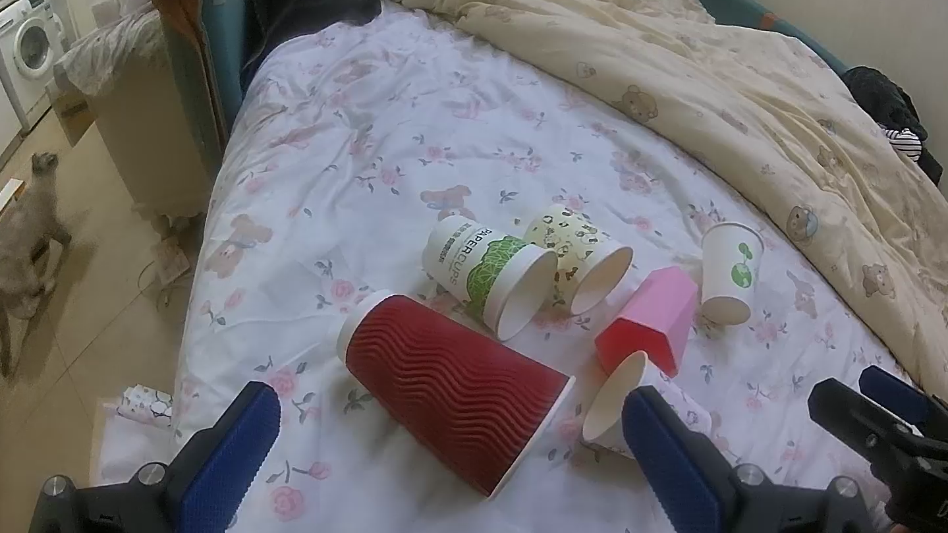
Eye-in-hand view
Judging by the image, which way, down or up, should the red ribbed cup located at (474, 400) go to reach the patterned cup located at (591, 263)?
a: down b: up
b
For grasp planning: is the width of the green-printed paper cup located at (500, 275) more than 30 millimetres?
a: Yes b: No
a
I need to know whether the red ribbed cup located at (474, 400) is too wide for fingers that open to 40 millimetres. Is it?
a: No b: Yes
b
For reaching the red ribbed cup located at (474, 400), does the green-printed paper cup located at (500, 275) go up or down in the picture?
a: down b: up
a
